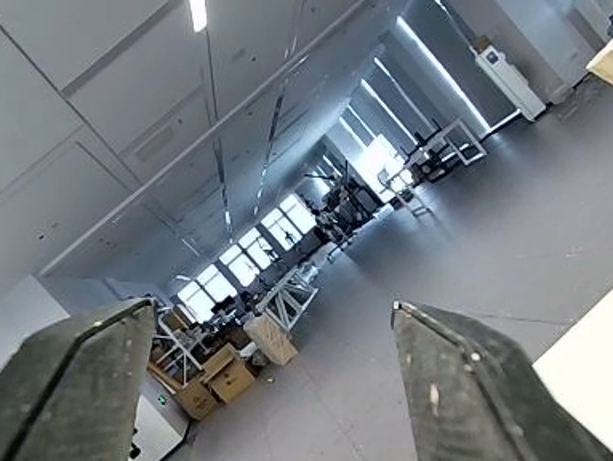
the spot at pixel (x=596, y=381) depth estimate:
38.9 cm
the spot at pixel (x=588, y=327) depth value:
46.4 cm
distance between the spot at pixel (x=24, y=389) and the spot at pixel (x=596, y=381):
43.8 cm
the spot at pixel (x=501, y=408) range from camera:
6.0 cm
